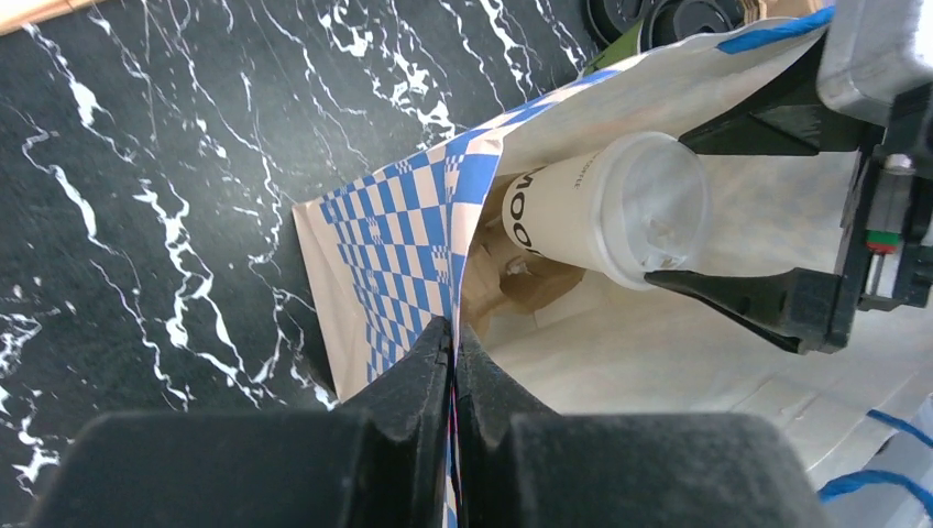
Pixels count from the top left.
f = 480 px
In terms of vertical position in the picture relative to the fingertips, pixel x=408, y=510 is further down.
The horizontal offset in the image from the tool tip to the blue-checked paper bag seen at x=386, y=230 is 2.5 cm to the left.
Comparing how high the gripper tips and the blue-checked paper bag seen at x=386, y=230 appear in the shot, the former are lower.
